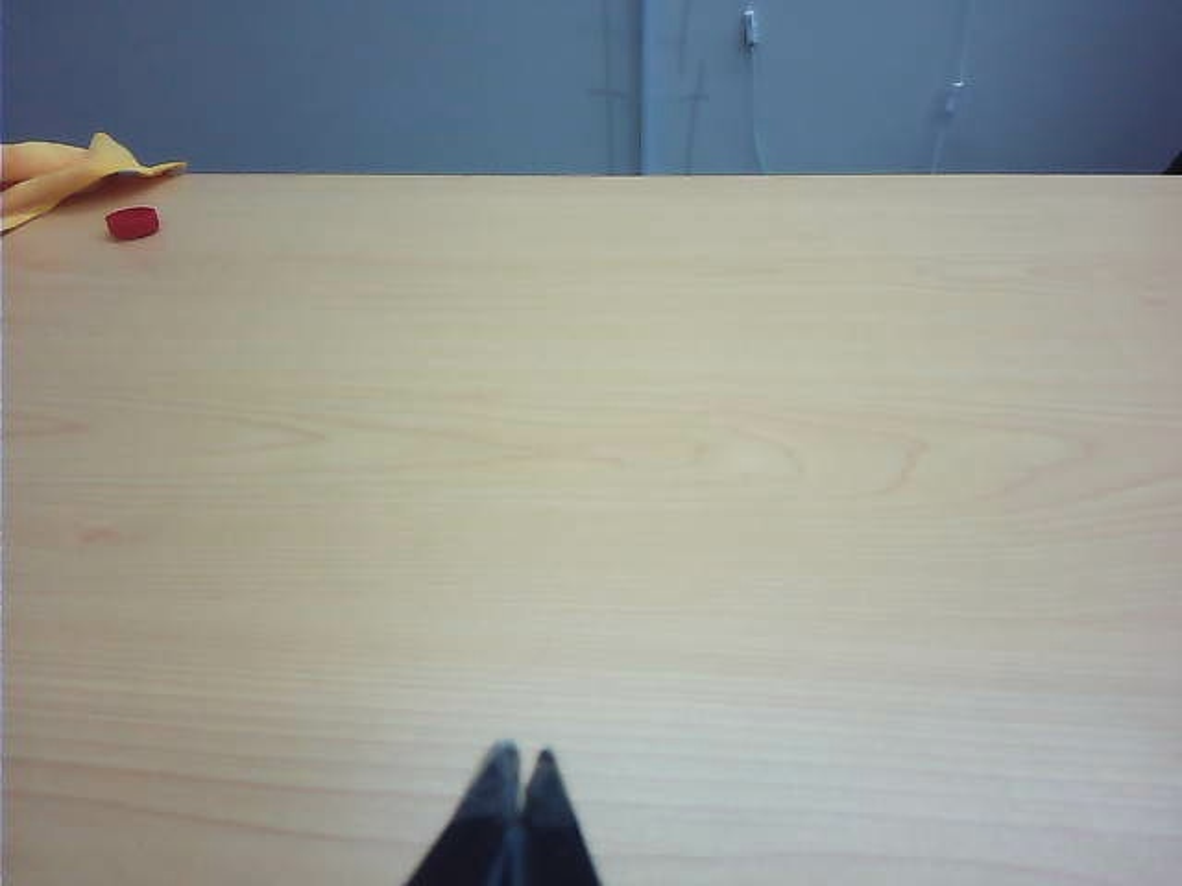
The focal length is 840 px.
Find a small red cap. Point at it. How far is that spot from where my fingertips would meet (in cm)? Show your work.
Where the fingertips would meet: at (524, 781), depth ≈ 9.5 cm
Small red cap: at (130, 222), depth ≈ 60.1 cm
Forward = object depth - fingertip depth = 60.1 - 9.5 = 50.6 cm
Right of the fingertips ≈ -33.0 cm
Down from the fingertips ≈ -19.7 cm
Distance = √(forward² + right² + down²) = √(50.6² + (-33.0)² + (-19.7)²) = 63.5 cm
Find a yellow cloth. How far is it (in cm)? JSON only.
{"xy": [65, 170], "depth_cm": 65.4}
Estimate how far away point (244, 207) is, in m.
0.647
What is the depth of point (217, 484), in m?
0.358
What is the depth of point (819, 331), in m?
0.458
